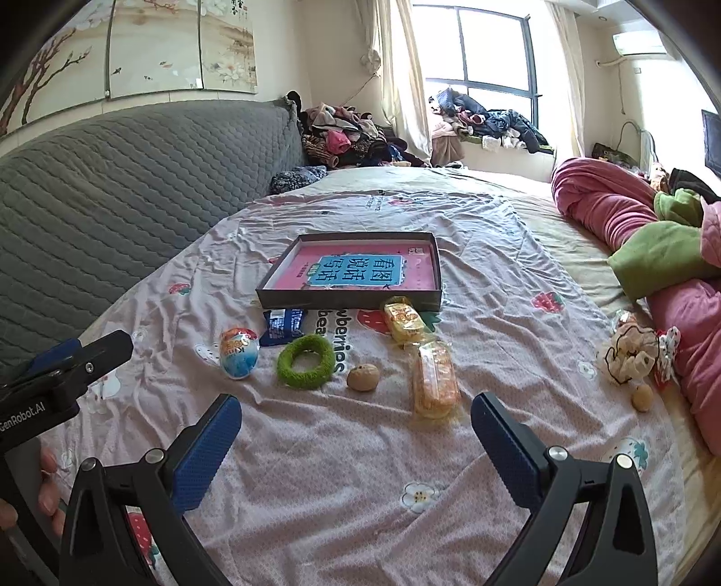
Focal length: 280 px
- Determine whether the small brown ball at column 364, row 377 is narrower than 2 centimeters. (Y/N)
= N
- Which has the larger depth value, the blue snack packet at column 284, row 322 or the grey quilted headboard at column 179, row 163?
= grey quilted headboard
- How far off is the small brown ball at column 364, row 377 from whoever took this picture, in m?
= 0.282
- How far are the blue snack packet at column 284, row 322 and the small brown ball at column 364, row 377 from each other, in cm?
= 16.6
